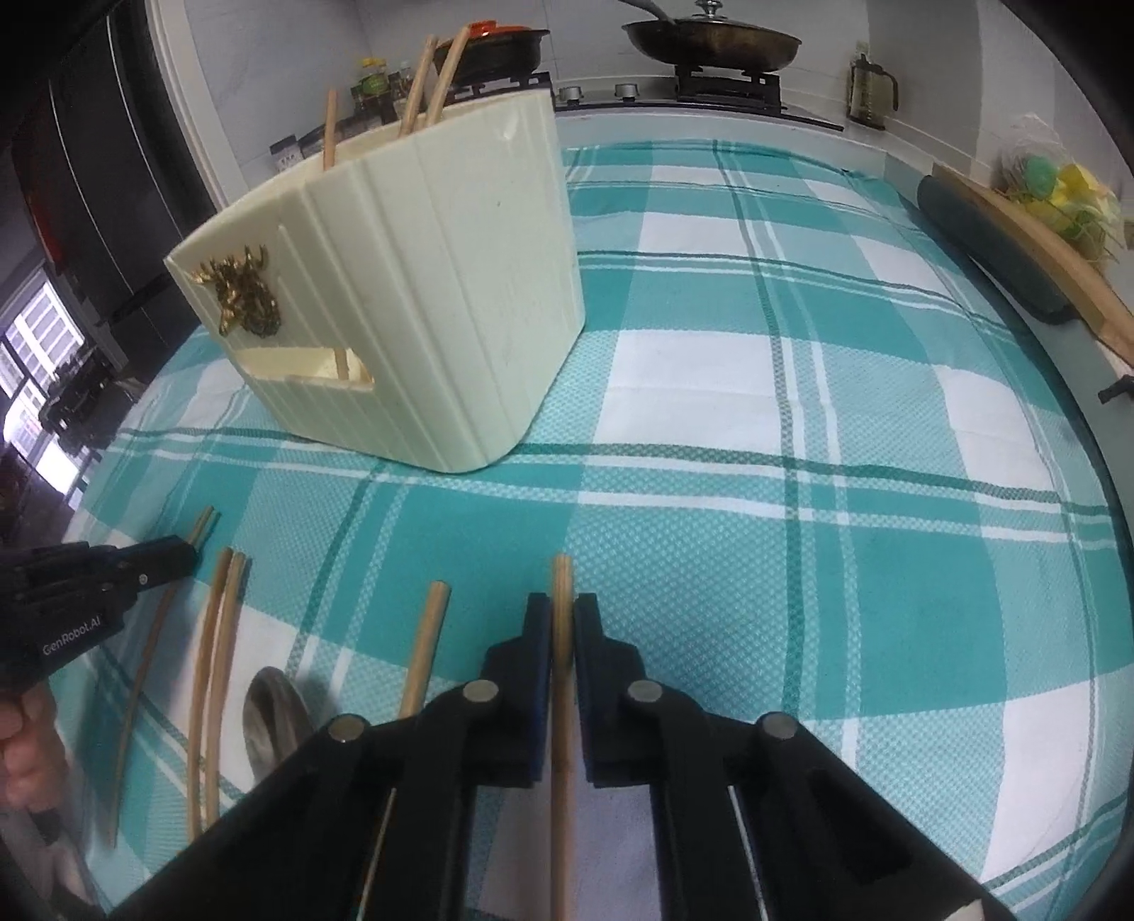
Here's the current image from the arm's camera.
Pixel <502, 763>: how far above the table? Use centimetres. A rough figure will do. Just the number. 6
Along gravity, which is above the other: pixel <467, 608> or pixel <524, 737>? pixel <524, 737>
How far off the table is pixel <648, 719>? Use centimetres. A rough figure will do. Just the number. 5
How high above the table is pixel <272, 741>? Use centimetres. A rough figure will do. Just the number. 2
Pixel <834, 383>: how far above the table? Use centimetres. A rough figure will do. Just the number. 0
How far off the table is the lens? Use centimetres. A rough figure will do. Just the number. 13
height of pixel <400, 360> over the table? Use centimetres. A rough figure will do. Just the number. 6
